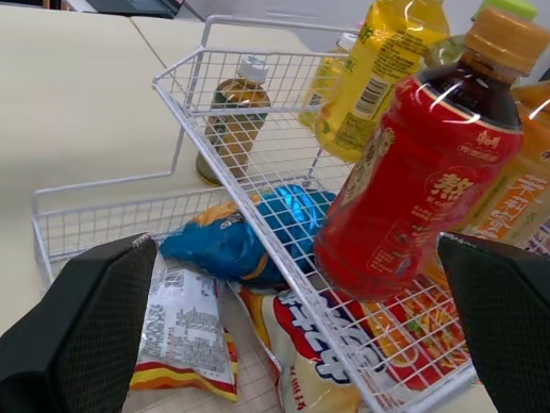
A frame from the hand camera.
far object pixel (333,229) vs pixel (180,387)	Pixel (180,387).
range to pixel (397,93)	20 centimetres.
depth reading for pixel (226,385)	31 centimetres.
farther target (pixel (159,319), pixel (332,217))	Pixel (159,319).
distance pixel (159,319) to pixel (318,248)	13 centimetres.
